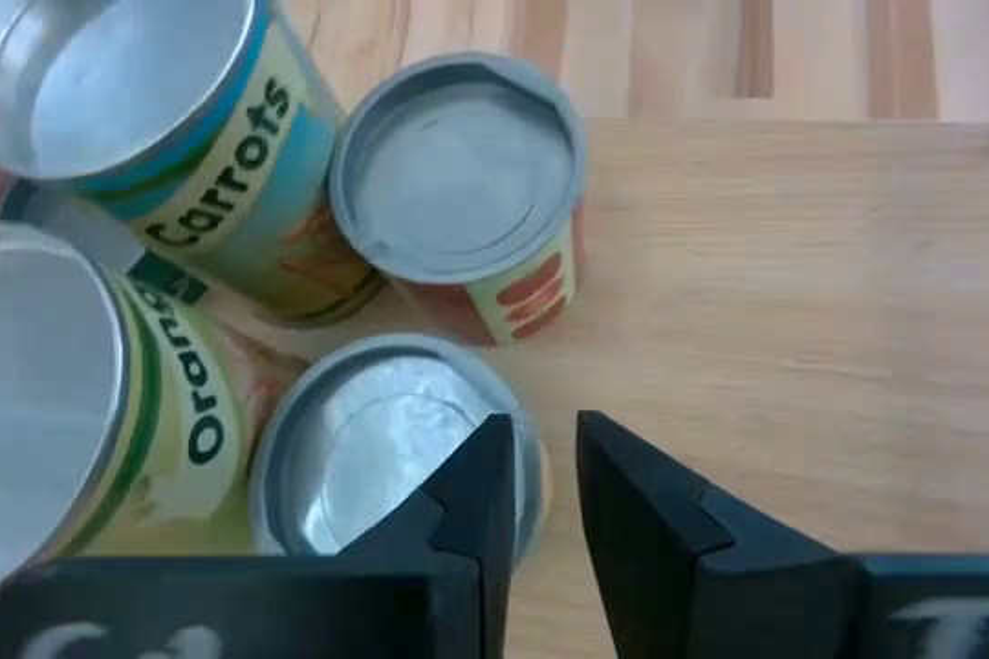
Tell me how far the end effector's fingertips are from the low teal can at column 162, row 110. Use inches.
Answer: 3.7
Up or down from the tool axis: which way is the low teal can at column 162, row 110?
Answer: up
